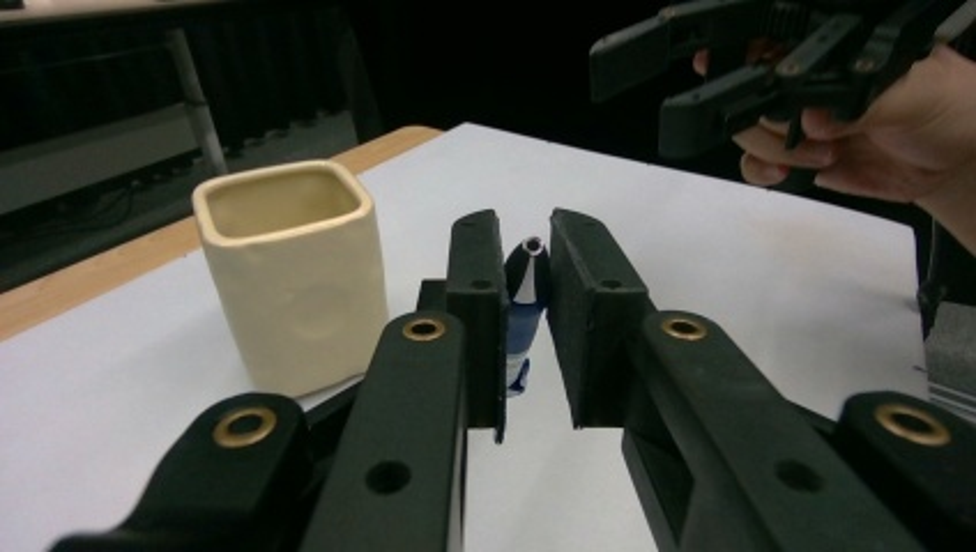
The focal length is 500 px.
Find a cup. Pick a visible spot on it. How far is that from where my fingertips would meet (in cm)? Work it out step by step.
Where the fingertips would meet: pixel (532, 285), depth ~ 11.2 cm
Cup: pixel (286, 215), depth ~ 29.7 cm
Forward = object depth - fingertip depth = 29.7 - 11.2 = 18.5 cm
Right of the fingertips ~ -13.0 cm
Down from the fingertips ~ -3.9 cm
Straight-line distance = sqrt(forward**2 + right**2 + down**2) = sqrt(18.5**2 + (-13.0)**2 + (-3.9)**2) = 22.9 cm
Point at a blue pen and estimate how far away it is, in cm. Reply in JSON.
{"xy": [525, 263], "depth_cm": 8.8}
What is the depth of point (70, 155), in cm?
138.7
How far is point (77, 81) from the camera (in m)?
1.608
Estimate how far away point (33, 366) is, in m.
0.305
